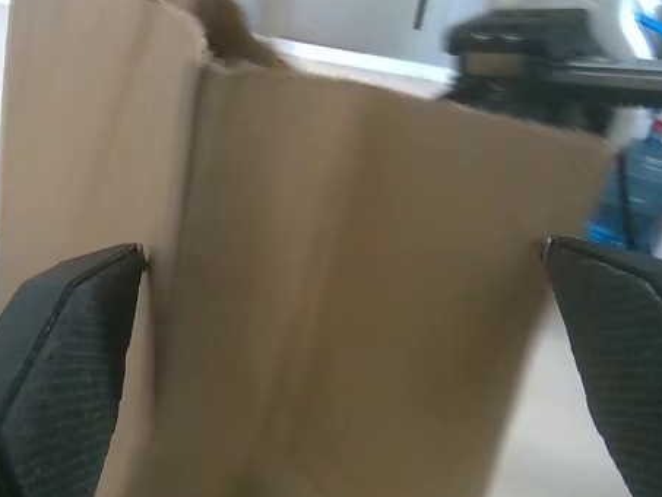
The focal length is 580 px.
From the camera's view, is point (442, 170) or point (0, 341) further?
point (442, 170)

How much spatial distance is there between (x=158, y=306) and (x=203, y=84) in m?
0.04

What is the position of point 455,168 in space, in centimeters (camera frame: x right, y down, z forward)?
(2.2, -1.4, 10.3)

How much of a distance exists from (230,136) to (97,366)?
0.04 metres

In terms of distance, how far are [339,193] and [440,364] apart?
0.126 ft

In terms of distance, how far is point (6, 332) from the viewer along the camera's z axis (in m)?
0.06

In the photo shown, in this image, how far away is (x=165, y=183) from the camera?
0.09 meters

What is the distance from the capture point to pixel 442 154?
102 millimetres

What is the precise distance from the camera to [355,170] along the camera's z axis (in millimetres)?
103

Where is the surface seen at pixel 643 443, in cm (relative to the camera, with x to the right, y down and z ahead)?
(4.0, 2.5, 7.6)

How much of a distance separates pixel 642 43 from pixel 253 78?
165 millimetres

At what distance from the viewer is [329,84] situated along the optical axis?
93 mm

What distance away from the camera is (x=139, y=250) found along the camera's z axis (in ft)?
0.30

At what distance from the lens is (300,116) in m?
0.09

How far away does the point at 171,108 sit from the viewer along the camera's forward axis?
8.1 centimetres

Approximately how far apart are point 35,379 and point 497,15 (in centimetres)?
17.9

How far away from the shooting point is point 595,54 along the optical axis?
184mm

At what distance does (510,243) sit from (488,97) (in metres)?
0.10

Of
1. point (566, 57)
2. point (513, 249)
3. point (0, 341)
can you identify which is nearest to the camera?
point (0, 341)

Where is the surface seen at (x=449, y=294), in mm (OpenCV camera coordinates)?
(22, 9, 109)

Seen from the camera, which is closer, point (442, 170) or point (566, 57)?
point (442, 170)

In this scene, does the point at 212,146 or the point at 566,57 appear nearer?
the point at 212,146

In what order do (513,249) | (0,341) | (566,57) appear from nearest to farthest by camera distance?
(0,341)
(513,249)
(566,57)
